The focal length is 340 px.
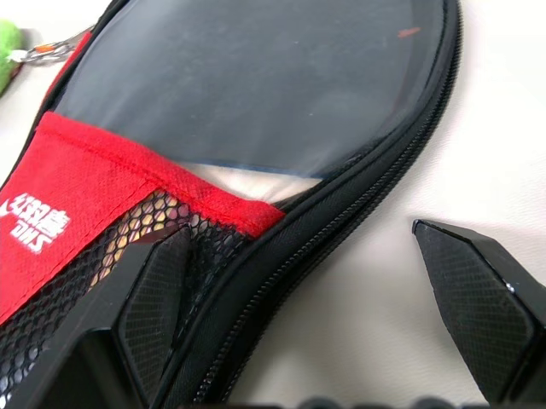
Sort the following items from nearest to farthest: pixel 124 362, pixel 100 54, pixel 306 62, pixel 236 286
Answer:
pixel 124 362 → pixel 236 286 → pixel 306 62 → pixel 100 54

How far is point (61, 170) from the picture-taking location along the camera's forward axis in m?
0.13

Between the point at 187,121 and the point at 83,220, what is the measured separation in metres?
0.05

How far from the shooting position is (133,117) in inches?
5.47

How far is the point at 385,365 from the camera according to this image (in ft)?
0.29

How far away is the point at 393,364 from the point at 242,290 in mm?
45

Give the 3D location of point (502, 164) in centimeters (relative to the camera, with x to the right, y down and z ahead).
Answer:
(7.1, -1.2, 10.2)

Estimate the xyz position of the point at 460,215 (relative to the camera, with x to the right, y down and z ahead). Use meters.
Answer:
(0.057, 0.003, 0.100)

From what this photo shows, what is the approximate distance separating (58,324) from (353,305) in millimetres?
91

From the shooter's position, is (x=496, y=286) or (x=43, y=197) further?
(x=43, y=197)

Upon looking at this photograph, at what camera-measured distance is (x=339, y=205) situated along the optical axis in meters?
0.10

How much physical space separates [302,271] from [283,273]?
10mm

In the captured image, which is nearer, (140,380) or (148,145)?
(140,380)

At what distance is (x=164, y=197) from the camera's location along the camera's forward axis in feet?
0.36

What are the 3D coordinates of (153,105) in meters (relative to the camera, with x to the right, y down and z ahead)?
(-0.048, -0.041, 0.139)

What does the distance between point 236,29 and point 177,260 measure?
0.341 feet

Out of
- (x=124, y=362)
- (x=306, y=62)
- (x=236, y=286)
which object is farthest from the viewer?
(x=306, y=62)

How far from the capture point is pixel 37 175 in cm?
13.4

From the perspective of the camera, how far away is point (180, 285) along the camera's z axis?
8.7 centimetres

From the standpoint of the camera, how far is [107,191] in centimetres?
11.9

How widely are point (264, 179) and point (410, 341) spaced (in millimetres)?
63

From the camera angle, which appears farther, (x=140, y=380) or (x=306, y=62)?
(x=306, y=62)

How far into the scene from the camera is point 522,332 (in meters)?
0.06
